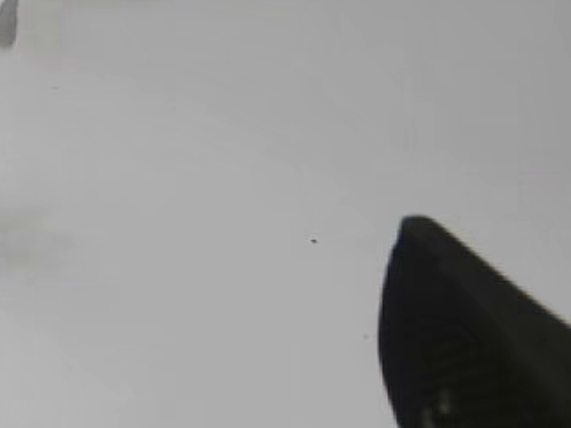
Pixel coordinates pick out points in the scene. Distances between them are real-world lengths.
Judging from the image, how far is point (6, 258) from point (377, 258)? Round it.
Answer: 15cm
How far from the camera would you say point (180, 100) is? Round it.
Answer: 40cm
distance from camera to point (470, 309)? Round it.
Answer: 10cm
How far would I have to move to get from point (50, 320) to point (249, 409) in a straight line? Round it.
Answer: 8cm
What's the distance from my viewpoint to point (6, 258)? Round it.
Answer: 35cm
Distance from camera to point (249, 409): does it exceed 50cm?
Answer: no
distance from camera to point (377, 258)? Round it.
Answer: 37cm
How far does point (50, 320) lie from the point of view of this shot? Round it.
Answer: 34cm
